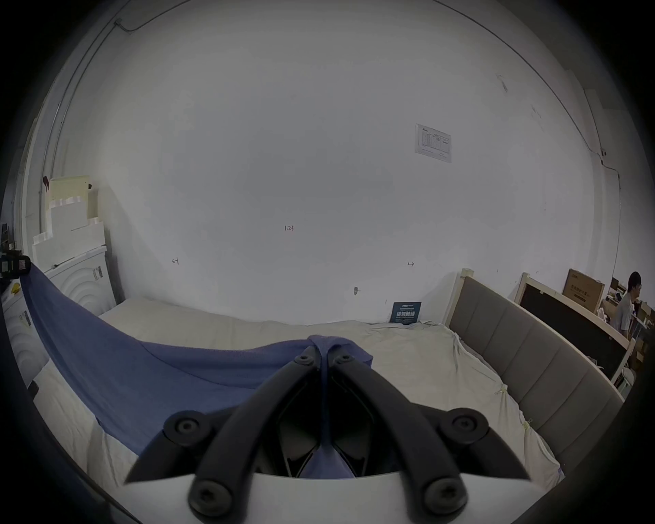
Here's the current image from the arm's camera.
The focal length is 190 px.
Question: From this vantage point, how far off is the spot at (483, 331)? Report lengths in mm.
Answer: 672

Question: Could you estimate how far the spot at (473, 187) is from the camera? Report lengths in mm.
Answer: 836

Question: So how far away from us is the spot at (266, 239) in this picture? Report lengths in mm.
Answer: 857

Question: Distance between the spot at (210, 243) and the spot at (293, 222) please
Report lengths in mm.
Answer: 436

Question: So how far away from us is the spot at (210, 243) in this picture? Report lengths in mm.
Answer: 842

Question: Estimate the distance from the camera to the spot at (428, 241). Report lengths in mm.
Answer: 910

